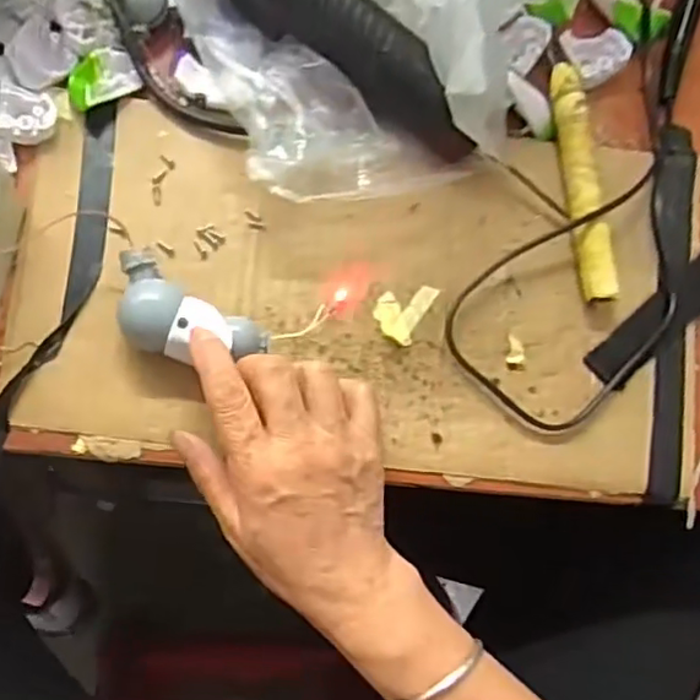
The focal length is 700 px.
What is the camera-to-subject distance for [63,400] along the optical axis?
355mm

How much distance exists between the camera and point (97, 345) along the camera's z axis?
0.36 metres

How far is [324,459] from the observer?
1.079 feet

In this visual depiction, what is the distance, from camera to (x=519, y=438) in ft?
1.28

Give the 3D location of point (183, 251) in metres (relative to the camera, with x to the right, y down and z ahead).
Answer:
(-0.092, -0.052, 0.388)

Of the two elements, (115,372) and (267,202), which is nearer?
(115,372)

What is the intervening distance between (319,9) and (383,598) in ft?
0.97

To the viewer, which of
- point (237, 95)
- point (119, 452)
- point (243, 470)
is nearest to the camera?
point (243, 470)

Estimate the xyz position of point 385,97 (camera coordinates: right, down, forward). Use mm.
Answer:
(14, -129, 407)

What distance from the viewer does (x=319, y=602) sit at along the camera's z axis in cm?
32.4

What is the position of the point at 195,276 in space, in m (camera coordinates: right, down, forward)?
(-0.085, -0.039, 0.385)

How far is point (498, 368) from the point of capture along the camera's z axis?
398mm

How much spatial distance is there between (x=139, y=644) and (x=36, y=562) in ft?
0.99

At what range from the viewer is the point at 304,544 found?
0.32 meters

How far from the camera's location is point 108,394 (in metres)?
0.36

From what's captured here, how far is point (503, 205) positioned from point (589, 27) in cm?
12.6

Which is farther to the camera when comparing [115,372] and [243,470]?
[115,372]

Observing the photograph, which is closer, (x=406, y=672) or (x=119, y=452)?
(x=406, y=672)

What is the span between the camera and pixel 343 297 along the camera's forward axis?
39.2 cm

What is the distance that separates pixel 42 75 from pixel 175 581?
72.3 cm

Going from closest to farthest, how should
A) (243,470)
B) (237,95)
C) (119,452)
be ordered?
1. (243,470)
2. (119,452)
3. (237,95)

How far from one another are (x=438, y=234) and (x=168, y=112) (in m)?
0.17

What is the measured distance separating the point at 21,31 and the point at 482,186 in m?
0.27
